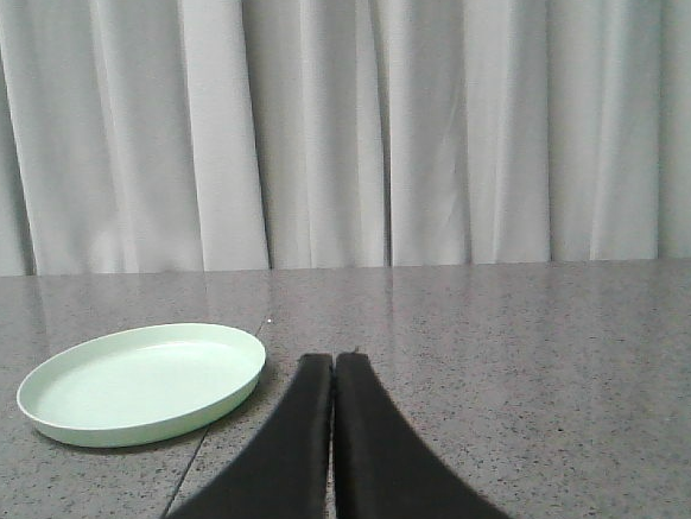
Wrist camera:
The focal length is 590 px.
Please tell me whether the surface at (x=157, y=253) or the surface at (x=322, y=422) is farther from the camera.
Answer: The surface at (x=157, y=253)
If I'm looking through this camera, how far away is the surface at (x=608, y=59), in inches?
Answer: 28.8 inches
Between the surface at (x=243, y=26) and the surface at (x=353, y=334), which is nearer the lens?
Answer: The surface at (x=353, y=334)
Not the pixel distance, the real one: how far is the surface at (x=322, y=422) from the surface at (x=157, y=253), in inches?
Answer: 30.0 inches
